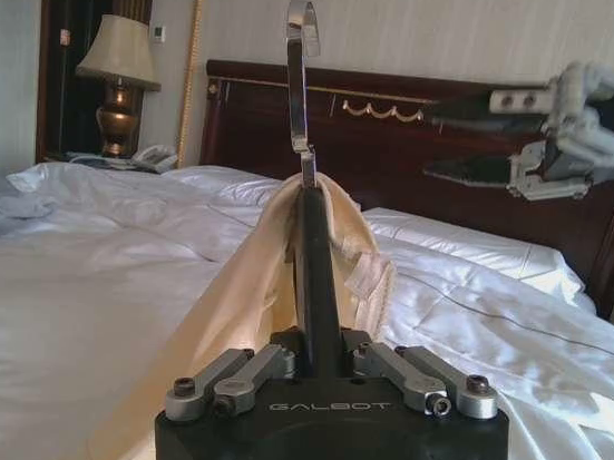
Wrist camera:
Question: As seen in the photo, which lies farther from the camera: the spot at pixel (55, 356) or the spot at pixel (335, 61)?
(A) the spot at pixel (335, 61)
(B) the spot at pixel (55, 356)
Answer: A

Question: Tell me how far into the scene the spot at pixel (424, 242) sits, measured from the camera.
(A) 2.2 feet
(B) 4.4 feet
Answer: B

Question: I'm trying to figure out if the spot at pixel (133, 97) or the spot at pixel (27, 408) is closer to the camera. Which?
(A) the spot at pixel (27, 408)
(B) the spot at pixel (133, 97)
Answer: A

Question: depth check: the spot at pixel (389, 61) beyond the spot at pixel (496, 238)?
(A) No
(B) Yes
Answer: B

Question: In the actual world, the spot at pixel (55, 356) is how far from the spot at pixel (335, 61)?
(A) 5.8 feet
(B) 4.0 feet
(C) 8.4 feet
Answer: A

